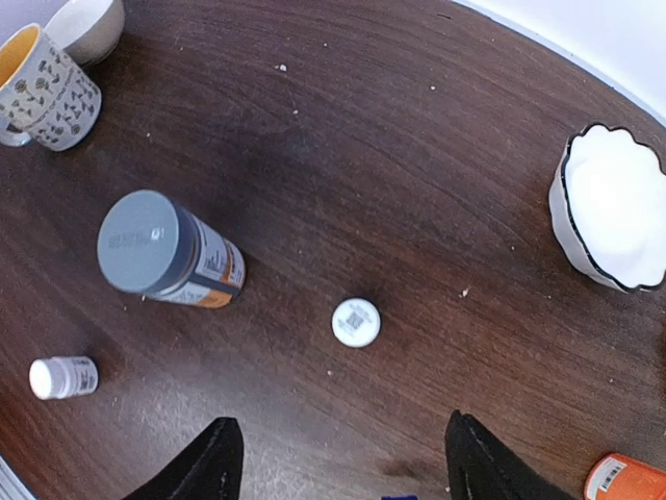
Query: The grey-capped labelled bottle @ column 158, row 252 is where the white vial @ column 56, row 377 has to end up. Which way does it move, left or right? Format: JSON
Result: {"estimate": "right"}
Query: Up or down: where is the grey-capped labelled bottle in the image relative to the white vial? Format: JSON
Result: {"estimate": "up"}
